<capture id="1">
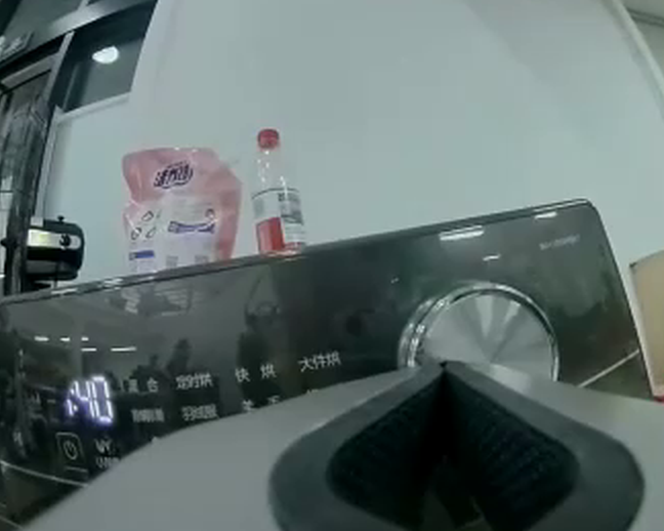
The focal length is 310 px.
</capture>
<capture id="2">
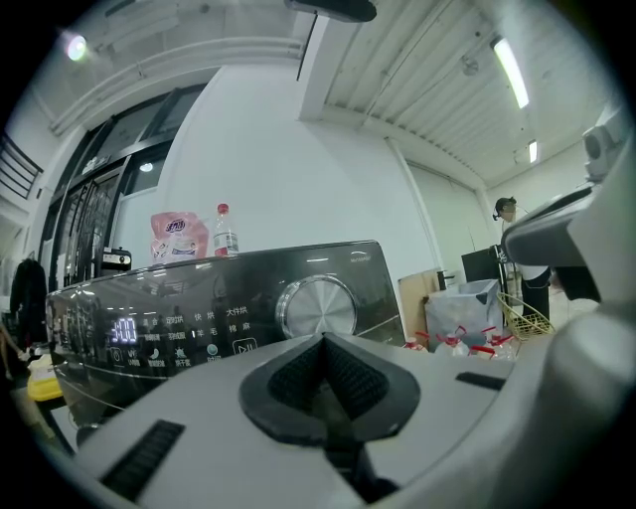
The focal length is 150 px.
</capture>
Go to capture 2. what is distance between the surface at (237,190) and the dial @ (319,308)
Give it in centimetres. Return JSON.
{"estimate_cm": 108.4}

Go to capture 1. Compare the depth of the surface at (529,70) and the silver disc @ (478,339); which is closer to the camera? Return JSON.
{"estimate": "silver disc @ (478,339)"}

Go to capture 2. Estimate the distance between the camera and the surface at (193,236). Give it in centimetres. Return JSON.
{"estimate_cm": 36.8}

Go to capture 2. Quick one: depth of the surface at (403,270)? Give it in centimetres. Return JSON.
{"estimate_cm": 118.2}

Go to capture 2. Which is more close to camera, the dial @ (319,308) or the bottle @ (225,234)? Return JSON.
{"estimate": "dial"}

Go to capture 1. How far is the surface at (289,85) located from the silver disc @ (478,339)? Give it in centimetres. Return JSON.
{"estimate_cm": 111.1}

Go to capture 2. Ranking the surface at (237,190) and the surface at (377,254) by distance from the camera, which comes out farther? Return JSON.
{"estimate": "surface at (237,190)"}

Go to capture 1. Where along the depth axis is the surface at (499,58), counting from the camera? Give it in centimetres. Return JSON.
{"estimate_cm": 90.7}

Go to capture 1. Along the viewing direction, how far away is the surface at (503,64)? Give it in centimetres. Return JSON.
{"estimate_cm": 90.4}

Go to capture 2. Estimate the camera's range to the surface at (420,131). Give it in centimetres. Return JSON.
{"estimate_cm": 162.8}

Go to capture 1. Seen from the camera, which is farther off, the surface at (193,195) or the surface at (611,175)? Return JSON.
{"estimate": "surface at (611,175)"}

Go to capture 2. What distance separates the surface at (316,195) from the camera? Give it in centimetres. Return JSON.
{"estimate_cm": 106.0}

